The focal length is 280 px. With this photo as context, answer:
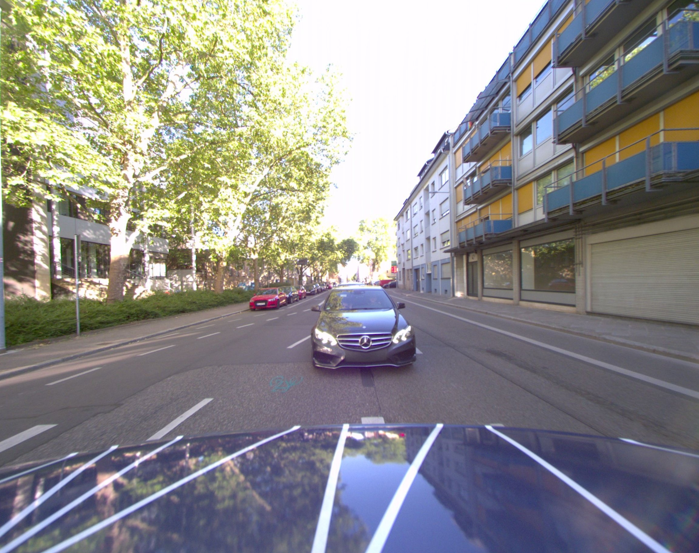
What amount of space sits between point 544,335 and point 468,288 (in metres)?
12.4

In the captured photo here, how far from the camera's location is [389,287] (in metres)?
52.4

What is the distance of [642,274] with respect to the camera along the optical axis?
328 inches

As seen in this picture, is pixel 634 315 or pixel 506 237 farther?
pixel 506 237

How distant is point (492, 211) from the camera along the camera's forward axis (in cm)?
1697

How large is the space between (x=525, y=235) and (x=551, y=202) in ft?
11.6

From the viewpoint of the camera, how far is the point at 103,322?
9.78 meters

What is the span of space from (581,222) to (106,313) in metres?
18.0

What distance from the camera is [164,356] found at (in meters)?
6.92

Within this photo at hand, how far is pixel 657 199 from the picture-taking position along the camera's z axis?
7376 mm

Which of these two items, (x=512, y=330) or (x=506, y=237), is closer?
(x=512, y=330)

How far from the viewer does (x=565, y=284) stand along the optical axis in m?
18.2

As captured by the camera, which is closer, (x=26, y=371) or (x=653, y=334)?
(x=26, y=371)

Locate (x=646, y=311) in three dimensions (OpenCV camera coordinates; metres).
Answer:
(8.82, 1.04, 8.28)

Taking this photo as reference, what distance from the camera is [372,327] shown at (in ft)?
15.6

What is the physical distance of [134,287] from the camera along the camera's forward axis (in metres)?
20.6

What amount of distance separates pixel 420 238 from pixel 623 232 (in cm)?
2508

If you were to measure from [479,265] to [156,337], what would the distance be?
1796 centimetres

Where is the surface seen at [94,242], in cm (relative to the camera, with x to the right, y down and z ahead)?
(-2159, -282, 2340)

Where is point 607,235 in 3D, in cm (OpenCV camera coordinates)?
(868, -135, 944)

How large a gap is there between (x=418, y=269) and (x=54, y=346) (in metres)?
33.3

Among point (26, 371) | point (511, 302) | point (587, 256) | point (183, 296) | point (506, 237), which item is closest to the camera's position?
point (26, 371)

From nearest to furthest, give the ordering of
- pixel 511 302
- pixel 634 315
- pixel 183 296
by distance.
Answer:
pixel 634 315, pixel 511 302, pixel 183 296
